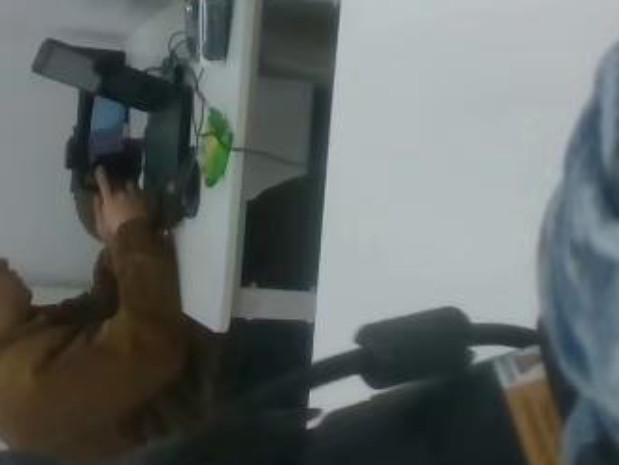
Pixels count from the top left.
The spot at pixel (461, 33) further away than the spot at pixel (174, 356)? nope
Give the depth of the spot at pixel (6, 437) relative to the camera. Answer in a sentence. The spot at pixel (6, 437) has a depth from the camera of 2.15 meters.
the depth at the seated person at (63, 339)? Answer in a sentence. The estimated depth of the seated person at (63, 339) from the camera is 2.14 meters.
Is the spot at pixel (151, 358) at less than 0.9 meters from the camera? nope
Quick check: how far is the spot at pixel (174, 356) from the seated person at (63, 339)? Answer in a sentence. Measured point to point, the spot at pixel (174, 356) and the seated person at (63, 339) are 0.23 meters apart.
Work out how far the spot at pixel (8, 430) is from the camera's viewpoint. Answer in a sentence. From the lens, the spot at pixel (8, 430) is about 2.13 meters away.
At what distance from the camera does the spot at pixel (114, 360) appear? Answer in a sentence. From where the picture was taken, the spot at pixel (114, 360) is about 2.09 meters away.
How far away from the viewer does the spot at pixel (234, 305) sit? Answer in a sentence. From the lens, the spot at pixel (234, 305) is about 1.82 meters away.
